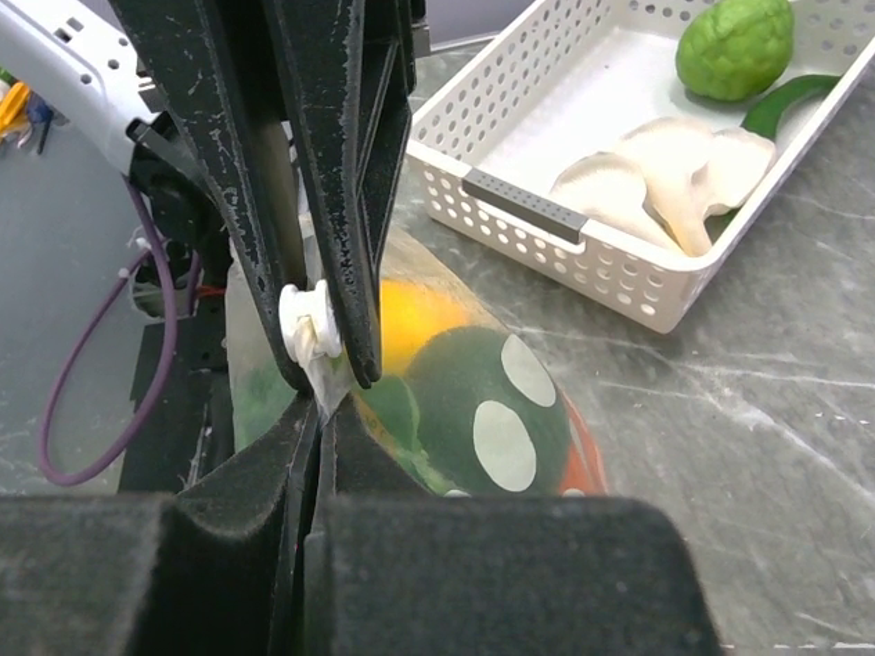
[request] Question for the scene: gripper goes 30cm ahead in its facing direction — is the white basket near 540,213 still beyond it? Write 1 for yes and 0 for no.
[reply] 0
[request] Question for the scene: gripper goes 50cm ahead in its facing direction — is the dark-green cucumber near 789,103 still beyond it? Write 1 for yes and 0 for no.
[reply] 0
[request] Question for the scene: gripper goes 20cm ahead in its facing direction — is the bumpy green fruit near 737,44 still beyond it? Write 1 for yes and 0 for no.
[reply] 1
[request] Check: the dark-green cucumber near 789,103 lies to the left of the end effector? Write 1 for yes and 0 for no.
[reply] 0
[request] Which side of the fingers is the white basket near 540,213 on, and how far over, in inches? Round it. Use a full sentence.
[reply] In the left-right direction, the white basket near 540,213 is displaced from the claw by 4in right.
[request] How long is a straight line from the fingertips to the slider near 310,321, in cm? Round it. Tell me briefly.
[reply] Straight-line range from the fingertips to the slider near 310,321: 3cm.
